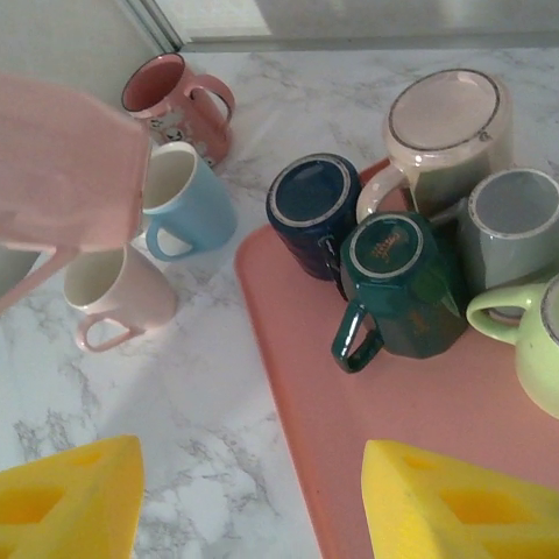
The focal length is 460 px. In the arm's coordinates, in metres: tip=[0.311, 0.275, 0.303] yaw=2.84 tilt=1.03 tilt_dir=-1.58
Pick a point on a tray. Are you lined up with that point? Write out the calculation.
Tray: pixel (425, 396)
Spot straight below the gripper: (436, 527)
Error right in the image ≈ 0.009 m (measured in the arm's xy plane; from this camera angle, the point appears left of the landing spot)
Error up in the image ≈ 0.089 m
Image right, in the arm's axes = (cos(yaw), sin(yaw)) = (cos(2.84), sin(2.84)) = (-0.955, 0.297)
Image up, in the arm's axes = (-sin(yaw), cos(yaw)) = (-0.297, -0.955)
Move = error right × image right + error up × image up = 0.009 × (-0.955, 0.297) + 0.089 × (-0.297, -0.955) = (-0.035, -0.082) m
Goal = tip + move = (0.311, 0.275) + (-0.035, -0.082) = (0.276, 0.193) m
Length of the move = √((-0.035)² + (-0.082)²) = 0.089 m
Lined up (within 0.02 m)? 0.089 ≥ 0.02, so no
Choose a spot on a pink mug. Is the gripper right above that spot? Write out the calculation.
Pink mug: pixel (6, 151)
Spot straight below the gripper: (436, 527)
Error right in the image ≈ -0.099 m
Error up in the image ≈ 0.118 m
Image right, in the arm's axes = (cos(yaw), sin(yaw)) = (cos(2.84), sin(2.84)) = (-0.955, 0.297)
Image up, in the arm's axes = (-sin(yaw), cos(yaw)) = (-0.297, -0.955)
Move = error right × image right + error up × image up = -0.099 × (-0.955, 0.297) + 0.118 × (-0.297, -0.955) = (0.059, -0.142) m
Goal = tip + move = (0.311, 0.275) + (0.059, -0.142) = (0.370, 0.133) m
Length of the move = √(0.059² + (-0.142)²) = 0.154 m
Lined up (within 0.02 m)? 0.154 ≥ 0.02, so no
